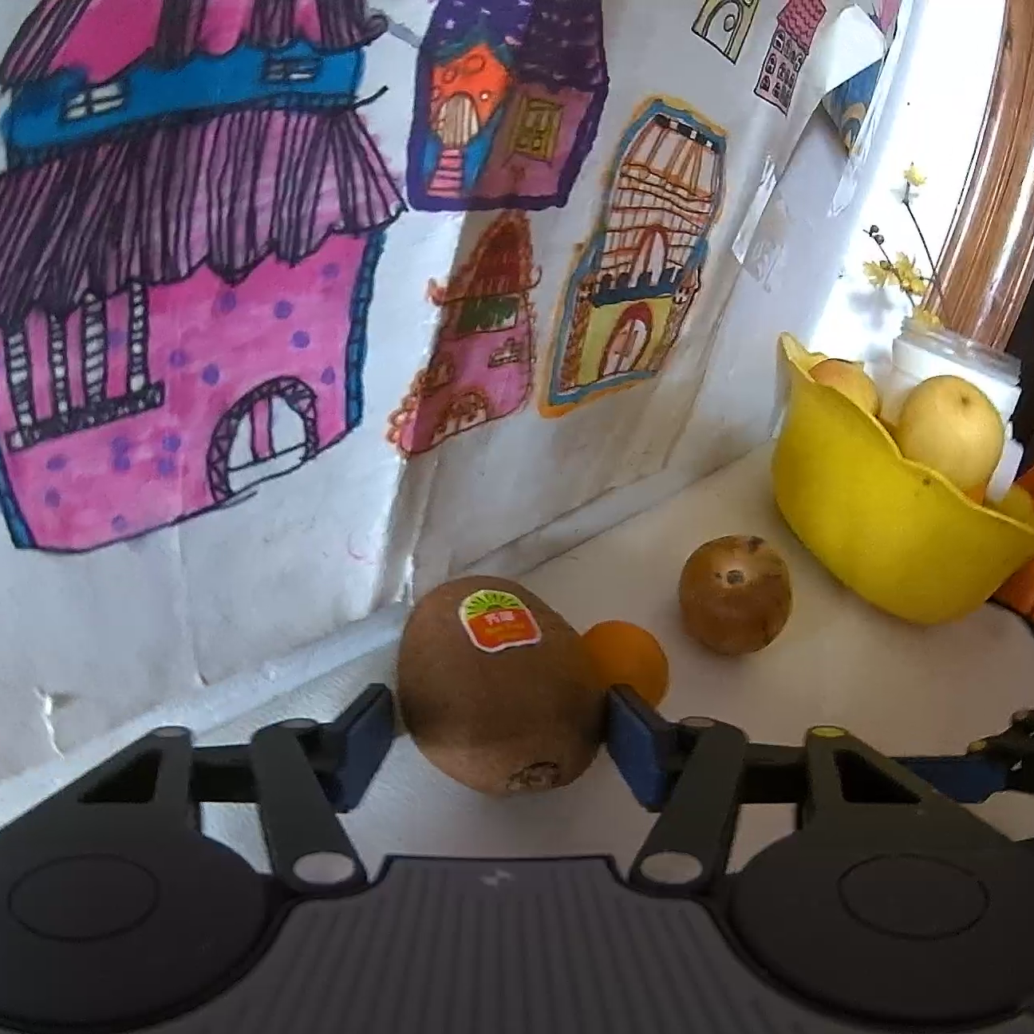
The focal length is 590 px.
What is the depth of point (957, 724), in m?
0.230
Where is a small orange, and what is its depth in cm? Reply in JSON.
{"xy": [622, 649], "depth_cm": 17.7}
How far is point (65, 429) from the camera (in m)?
0.073
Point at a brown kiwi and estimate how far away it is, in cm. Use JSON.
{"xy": [503, 722], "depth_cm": 12.7}
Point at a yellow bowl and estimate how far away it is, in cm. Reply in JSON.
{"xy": [884, 520], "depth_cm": 24.6}
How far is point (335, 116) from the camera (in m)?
0.073
